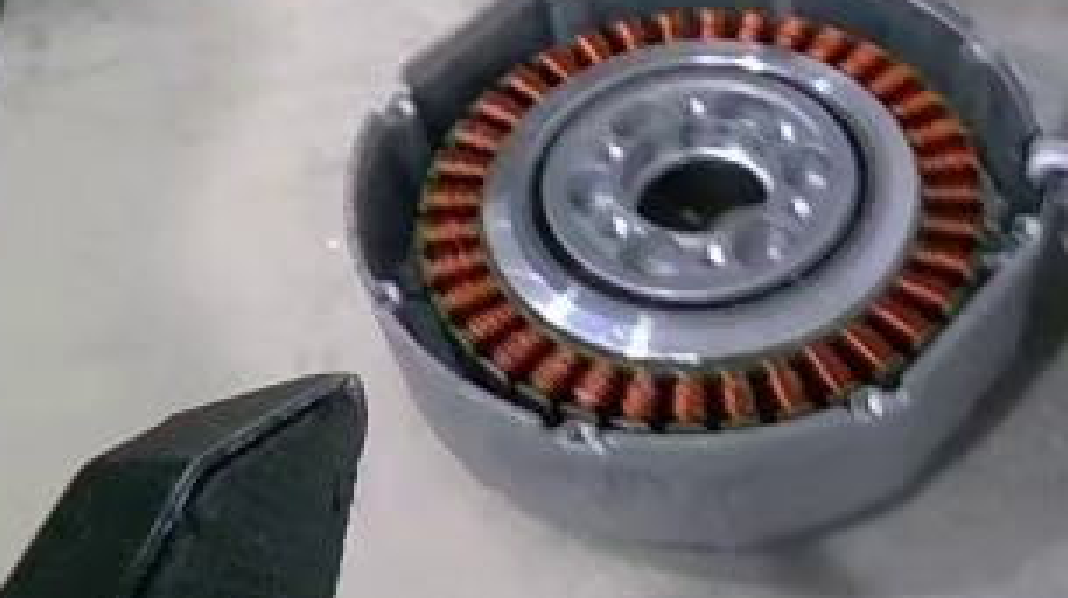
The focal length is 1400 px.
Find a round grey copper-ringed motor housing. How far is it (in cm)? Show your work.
Location: (691, 211)
Opposite edges: (396, 359), (1031, 118)
Size in pixels = √((1031 - 396)² + (359 - 118)²) = 679 px
True size ≈ 9.1 cm
Distance = focal length · true size / size in pixels = 1400 · 9.1 / 679 = 18.8 cm
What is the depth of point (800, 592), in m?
0.179
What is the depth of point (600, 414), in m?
0.172
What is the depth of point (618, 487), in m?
0.167
